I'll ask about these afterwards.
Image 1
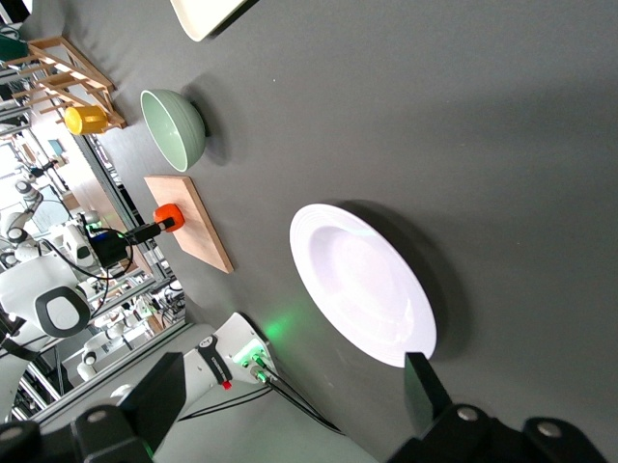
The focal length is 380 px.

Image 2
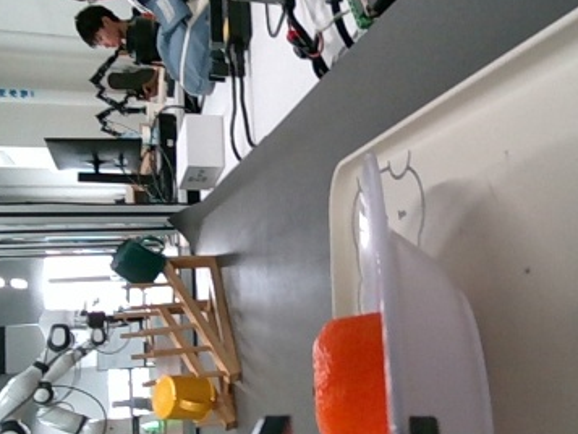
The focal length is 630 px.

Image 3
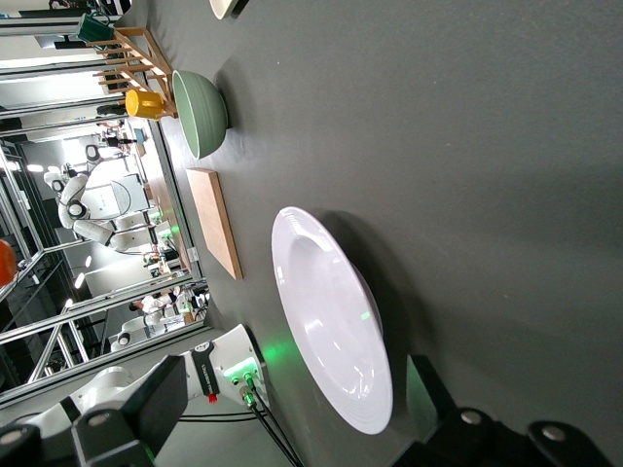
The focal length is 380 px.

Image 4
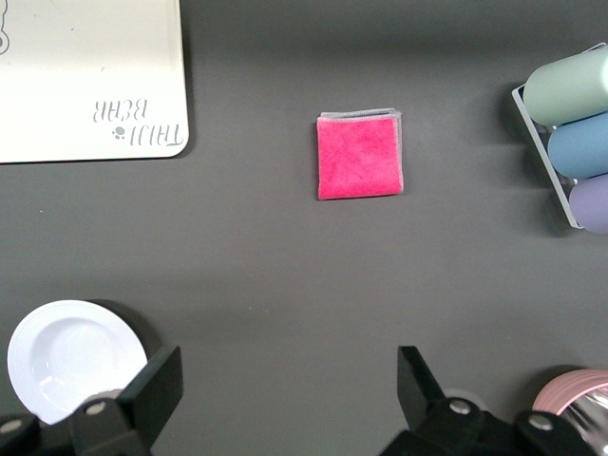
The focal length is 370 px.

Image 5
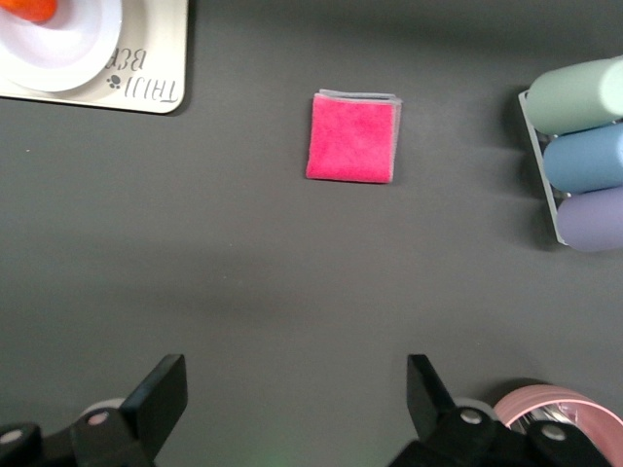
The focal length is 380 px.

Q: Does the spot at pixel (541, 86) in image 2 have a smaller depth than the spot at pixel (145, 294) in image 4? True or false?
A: true
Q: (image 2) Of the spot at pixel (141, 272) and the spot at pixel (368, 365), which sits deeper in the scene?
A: the spot at pixel (141, 272)
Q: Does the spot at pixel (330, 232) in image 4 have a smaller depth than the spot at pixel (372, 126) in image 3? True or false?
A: false
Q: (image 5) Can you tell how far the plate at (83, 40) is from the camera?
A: 53.6 cm
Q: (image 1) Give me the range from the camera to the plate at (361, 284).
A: 46.1 cm
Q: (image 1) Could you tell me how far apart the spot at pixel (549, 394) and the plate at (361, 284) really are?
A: 21.6 cm
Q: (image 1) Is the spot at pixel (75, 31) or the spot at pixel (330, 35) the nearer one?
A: the spot at pixel (330, 35)
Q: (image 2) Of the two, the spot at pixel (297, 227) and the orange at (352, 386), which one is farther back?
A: the spot at pixel (297, 227)
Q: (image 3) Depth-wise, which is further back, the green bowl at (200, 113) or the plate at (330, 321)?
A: the green bowl
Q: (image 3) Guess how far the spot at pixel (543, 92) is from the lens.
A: 15.1 cm
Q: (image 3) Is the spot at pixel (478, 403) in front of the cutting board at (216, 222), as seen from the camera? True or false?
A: true
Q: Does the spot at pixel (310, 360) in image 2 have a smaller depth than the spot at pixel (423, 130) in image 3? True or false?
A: false
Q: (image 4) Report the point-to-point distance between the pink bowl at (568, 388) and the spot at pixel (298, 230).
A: 44.2 cm
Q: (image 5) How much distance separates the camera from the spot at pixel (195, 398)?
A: 62.9 cm
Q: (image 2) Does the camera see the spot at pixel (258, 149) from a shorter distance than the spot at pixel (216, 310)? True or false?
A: true
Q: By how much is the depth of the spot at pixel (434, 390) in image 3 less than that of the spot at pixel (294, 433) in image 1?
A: 80.1 cm
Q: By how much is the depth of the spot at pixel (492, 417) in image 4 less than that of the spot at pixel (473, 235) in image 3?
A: 9.7 cm
